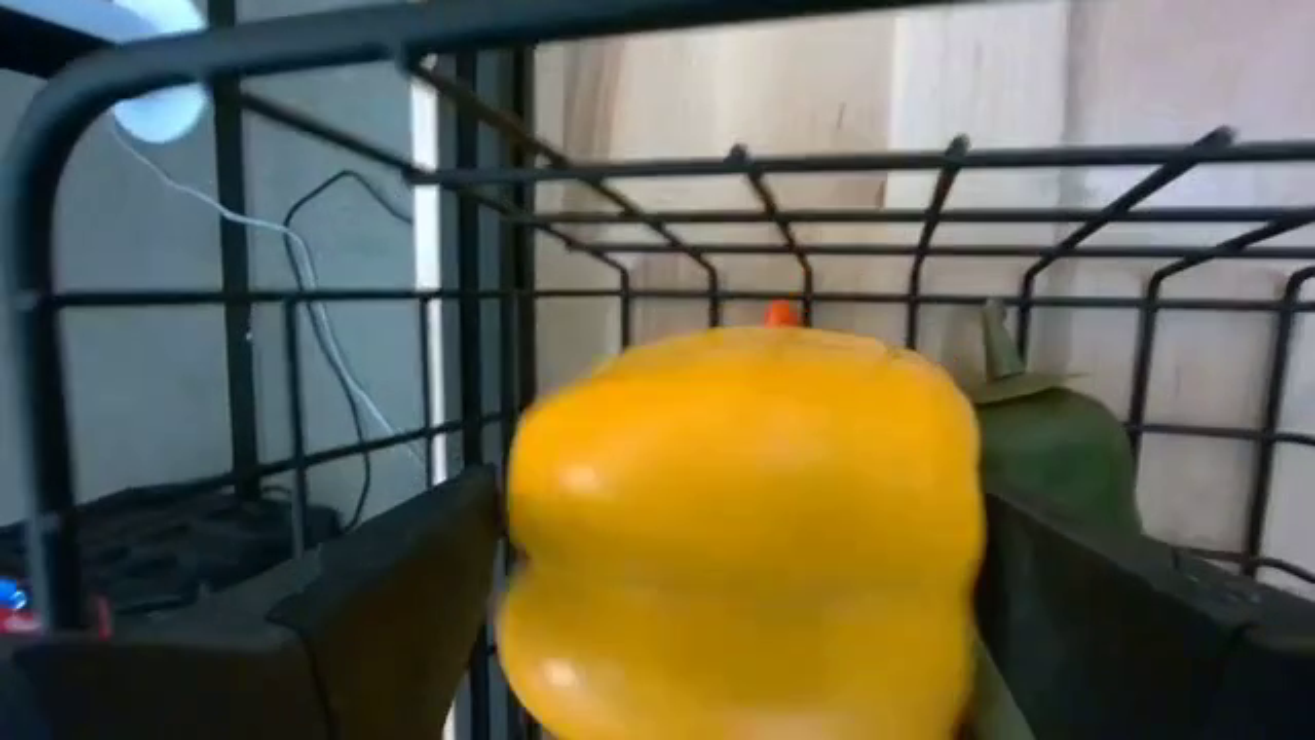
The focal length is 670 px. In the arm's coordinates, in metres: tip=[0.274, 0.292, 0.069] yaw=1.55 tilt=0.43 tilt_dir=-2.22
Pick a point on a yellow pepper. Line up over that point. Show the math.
Yellow pepper: pixel (744, 539)
Going straight down, the gripper lands at: (725, 492)
Offset right in the image ≈ 0.009 m
Offset up in the image ≈ 0.001 m
Image right, in the arm's axes = (cos(yaw), sin(yaw)) = (cos(1.55), sin(1.55)) = (0.021, 1.000)
Image up, in the arm's axes = (-sin(yaw), cos(yaw)) = (-1.000, 0.021)
Move = offset right × image right + offset up × image up = 0.009 × (0.021, 1.000) + 0.001 × (-1.000, 0.021) = (-0.001, 0.009) m
Goal = tip + move = (0.274, 0.292) + (-0.001, 0.009) = (0.273, 0.301) m
Distance to move = √((-0.001)² + 0.009²) = 0.009 m
Lined up before moving (within 0.02 m)? 0.009 < 0.02, so yes
